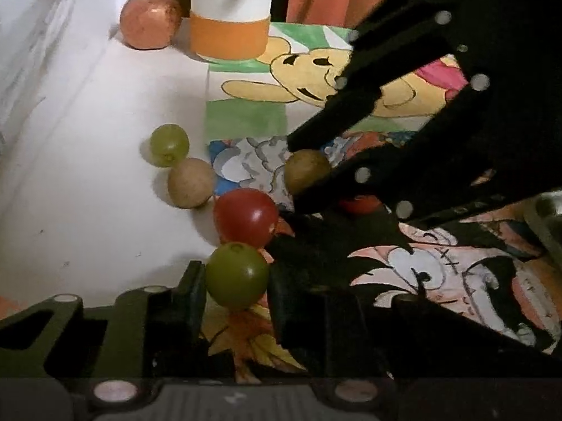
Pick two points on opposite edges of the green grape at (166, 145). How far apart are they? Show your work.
Physical span ≈ 2.4 cm
Endpoints: (150, 149), (188, 140)
Span in the image = sqrt((188 - 150)^2 + (149 - 140)^2) = 39 px
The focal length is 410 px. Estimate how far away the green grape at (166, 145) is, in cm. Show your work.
Depth = focal length * physical span / span in the image = 410 * 2.4 / 39 = 25.2 cm
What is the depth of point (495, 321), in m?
0.17
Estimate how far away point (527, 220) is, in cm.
21.6
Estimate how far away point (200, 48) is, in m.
0.38
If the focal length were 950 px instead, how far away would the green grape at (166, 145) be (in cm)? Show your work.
Depth = focal length * physical span / span in the image = 950 * 2.4 / 39 = 58.5 cm
